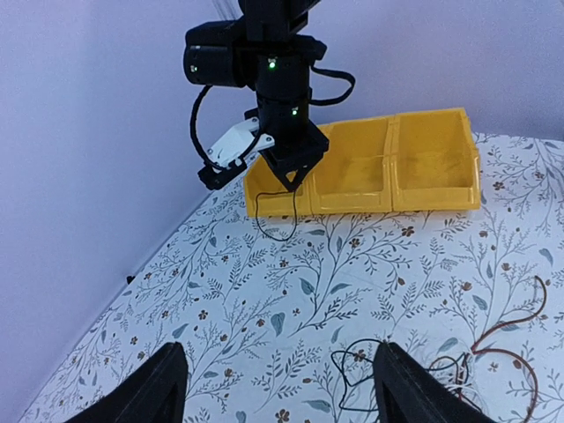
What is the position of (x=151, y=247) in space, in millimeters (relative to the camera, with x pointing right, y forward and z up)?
(-280, 614, -87)

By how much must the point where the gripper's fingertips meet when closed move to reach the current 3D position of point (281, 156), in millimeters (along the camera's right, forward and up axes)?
(2, 225, 106)

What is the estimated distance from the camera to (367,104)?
2.105 feet

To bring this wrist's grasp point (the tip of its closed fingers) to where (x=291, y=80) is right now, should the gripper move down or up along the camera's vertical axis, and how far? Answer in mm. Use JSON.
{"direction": "up", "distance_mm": 173}

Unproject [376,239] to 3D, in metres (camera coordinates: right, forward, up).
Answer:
(0.133, 0.393, -0.043)

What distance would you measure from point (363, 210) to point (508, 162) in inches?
10.28

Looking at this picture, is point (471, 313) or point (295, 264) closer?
point (471, 313)

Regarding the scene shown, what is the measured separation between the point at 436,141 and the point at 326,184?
20.4 cm

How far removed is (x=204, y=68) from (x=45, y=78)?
1.238 ft

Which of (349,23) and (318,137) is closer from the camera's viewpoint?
(318,137)

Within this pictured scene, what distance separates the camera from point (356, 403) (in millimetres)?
247

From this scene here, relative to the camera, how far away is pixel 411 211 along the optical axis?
372 millimetres

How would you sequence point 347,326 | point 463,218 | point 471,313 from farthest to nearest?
point 463,218 > point 347,326 > point 471,313

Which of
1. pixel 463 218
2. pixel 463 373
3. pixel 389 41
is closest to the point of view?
pixel 463 373

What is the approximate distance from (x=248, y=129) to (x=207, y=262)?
10.31 inches

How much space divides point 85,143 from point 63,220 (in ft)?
0.500

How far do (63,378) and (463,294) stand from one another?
673 millimetres

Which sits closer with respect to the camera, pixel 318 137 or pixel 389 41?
pixel 318 137

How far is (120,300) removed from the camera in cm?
52.1

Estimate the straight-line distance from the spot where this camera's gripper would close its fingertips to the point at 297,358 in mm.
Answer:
249

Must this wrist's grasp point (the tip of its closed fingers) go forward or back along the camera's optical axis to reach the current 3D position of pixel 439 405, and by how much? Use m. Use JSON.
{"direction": "back", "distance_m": 0.040}

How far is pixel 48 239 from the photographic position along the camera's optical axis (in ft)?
1.461

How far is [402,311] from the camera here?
0.992ft

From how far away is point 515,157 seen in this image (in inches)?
14.97

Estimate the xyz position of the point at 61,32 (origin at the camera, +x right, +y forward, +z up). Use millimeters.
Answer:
(-408, 393, 328)

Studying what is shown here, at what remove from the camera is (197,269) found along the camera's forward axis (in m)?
0.497

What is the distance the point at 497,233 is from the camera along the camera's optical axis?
31.0 centimetres
